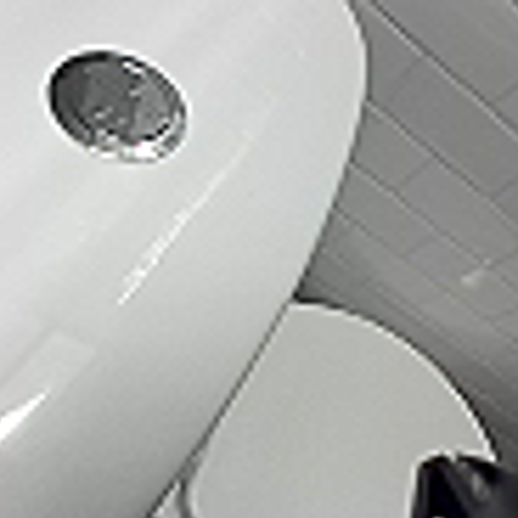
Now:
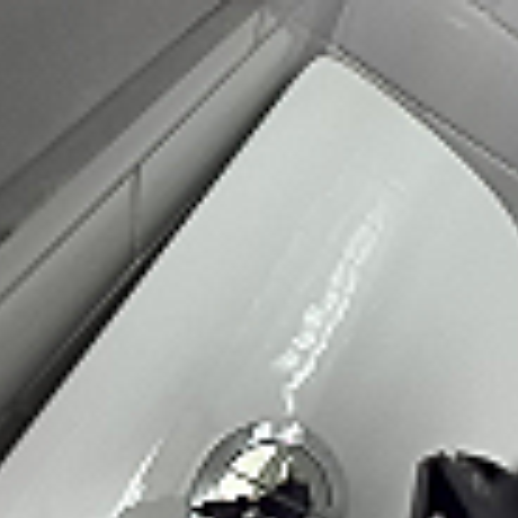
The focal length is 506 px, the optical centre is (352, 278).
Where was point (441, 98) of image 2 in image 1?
out of view
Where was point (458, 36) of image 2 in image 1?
out of view
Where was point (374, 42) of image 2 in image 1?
out of view
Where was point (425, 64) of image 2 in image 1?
out of view
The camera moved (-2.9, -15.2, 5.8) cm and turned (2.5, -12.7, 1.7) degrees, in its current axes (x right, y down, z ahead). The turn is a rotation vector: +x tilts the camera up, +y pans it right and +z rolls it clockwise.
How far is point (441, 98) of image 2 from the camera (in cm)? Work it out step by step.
In image 1: out of view, so can't triangulate
Depth ~ 36.2 cm
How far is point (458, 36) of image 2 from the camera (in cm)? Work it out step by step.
In image 1: out of view, so can't triangulate
Depth ~ 32.5 cm
